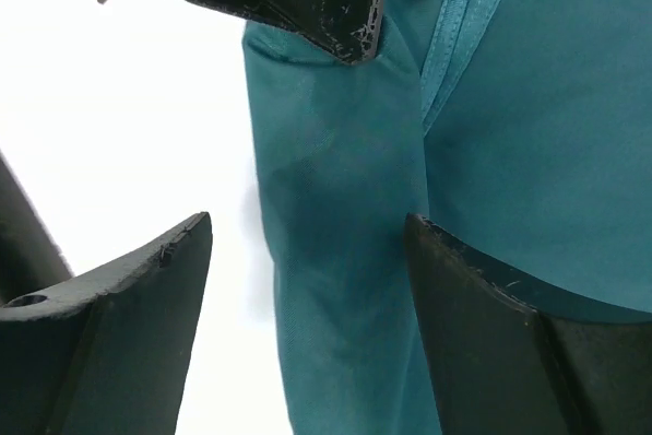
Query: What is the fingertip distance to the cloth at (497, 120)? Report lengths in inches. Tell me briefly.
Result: Measured at the fingertips, my distance to the cloth at (497, 120) is 3.6 in.
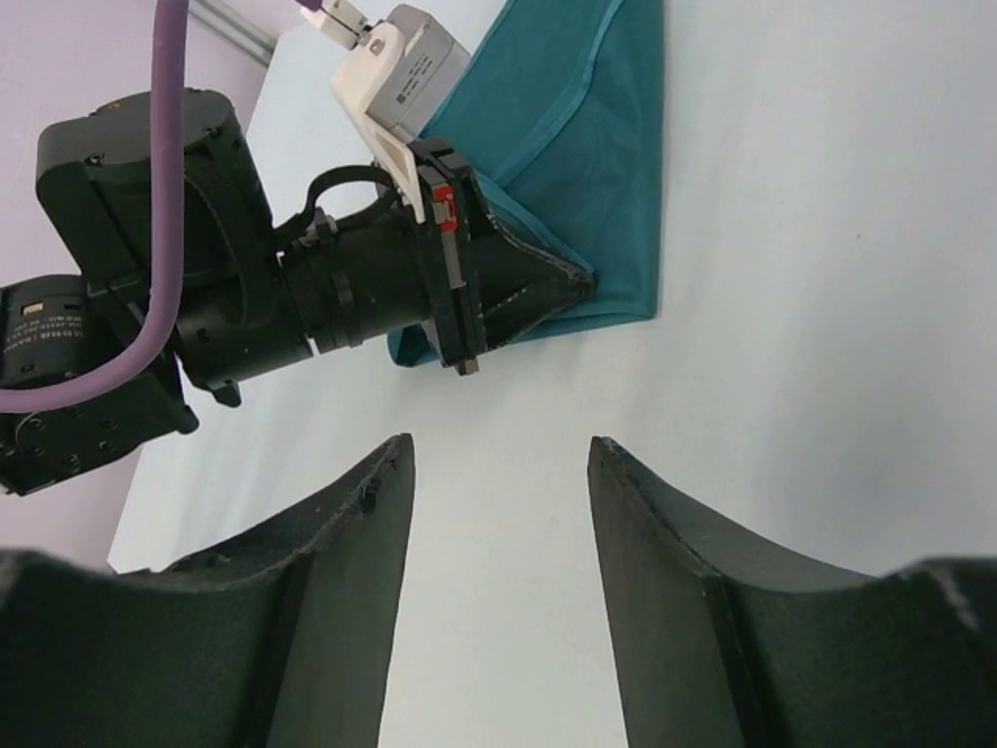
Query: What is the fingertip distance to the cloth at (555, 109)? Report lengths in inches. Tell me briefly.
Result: Measured at the fingertips, my distance to the cloth at (555, 109) is 13.8 in.
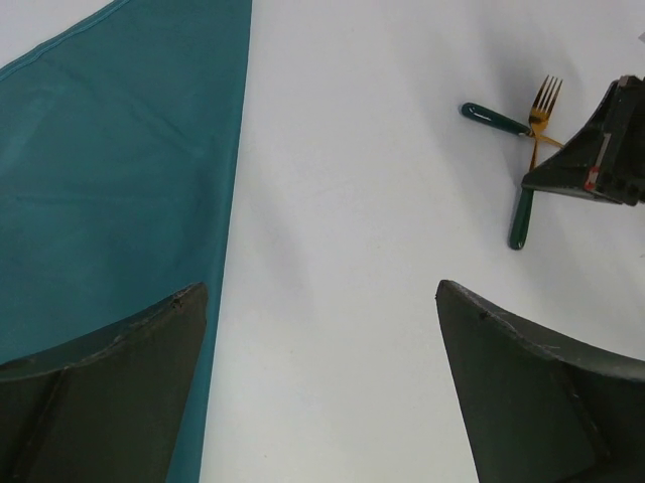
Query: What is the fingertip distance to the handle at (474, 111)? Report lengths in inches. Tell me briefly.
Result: Measured at the fingertips, my distance to the handle at (474, 111) is 14.1 in.
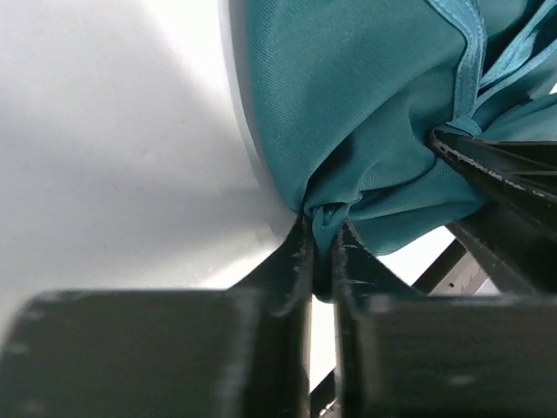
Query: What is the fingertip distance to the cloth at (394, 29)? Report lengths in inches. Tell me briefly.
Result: Measured at the fingertips, my distance to the cloth at (394, 29) is 2.8 in.
